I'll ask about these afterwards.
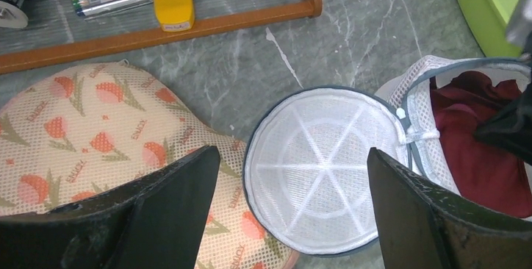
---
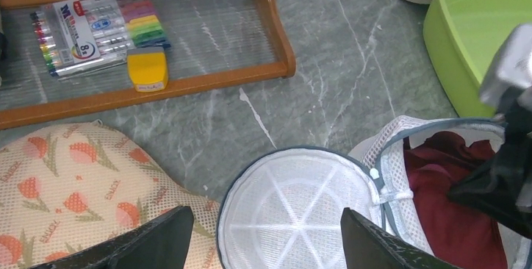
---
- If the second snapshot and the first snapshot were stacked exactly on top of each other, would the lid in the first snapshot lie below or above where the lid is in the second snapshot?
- above
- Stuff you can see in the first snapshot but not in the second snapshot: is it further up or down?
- down
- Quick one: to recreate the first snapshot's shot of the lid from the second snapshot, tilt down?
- yes
